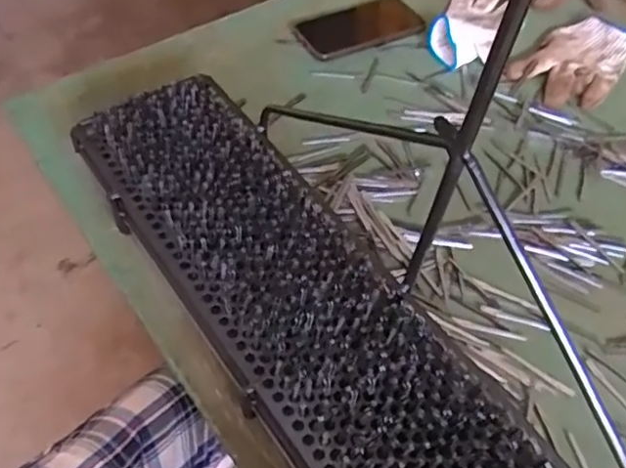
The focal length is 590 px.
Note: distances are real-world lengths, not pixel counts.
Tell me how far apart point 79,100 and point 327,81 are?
0.945 ft

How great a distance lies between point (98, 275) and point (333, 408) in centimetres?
92.7

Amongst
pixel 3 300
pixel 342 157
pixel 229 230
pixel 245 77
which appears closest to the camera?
pixel 229 230

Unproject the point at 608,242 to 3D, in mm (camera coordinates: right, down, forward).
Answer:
(297, 9, 598)

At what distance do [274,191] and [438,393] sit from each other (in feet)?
0.684

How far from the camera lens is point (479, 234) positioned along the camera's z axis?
582mm

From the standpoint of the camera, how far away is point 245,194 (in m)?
0.494

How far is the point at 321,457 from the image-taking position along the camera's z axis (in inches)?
15.43

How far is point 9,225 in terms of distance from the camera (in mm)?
1267

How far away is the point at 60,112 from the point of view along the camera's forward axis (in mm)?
644

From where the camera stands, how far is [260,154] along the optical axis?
52.6 cm

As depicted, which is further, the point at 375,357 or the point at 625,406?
the point at 625,406

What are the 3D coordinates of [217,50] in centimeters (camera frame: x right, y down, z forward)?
(-11.6, -22.3, 71.7)

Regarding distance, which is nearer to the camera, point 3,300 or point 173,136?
point 173,136

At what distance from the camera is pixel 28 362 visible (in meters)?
1.120

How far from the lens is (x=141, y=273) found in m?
0.536

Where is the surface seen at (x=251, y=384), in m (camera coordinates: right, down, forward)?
(-0.043, 0.106, 0.419)

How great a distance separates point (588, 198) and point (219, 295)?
0.412m

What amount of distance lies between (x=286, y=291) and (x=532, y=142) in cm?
37.8

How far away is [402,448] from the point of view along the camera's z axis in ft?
1.283

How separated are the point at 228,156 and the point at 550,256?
1.065 ft

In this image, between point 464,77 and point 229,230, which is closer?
point 229,230

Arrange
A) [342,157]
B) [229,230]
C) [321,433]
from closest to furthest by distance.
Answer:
1. [321,433]
2. [229,230]
3. [342,157]
